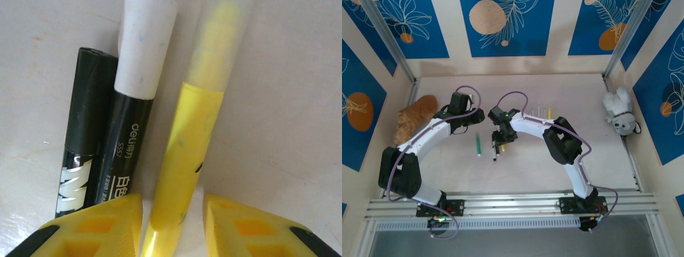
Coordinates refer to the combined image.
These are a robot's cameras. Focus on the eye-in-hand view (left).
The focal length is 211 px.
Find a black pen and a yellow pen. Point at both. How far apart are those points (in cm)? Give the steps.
Black pen: pixel (85, 123), depth ≈ 7.6 cm
Yellow pen: pixel (189, 139), depth ≈ 7.2 cm
Difference across the image ≈ 3.8 cm
Depth difference = 7.6 - 7.2 = 0.4 cm
Straight-line distance = √(difference across the image² + depth difference²) = √(3.8² + 0.4²) = 3.8 cm
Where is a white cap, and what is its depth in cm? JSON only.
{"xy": [145, 42], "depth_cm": 6.5}
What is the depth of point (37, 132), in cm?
9.6
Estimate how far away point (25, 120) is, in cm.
9.5
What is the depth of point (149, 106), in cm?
7.4
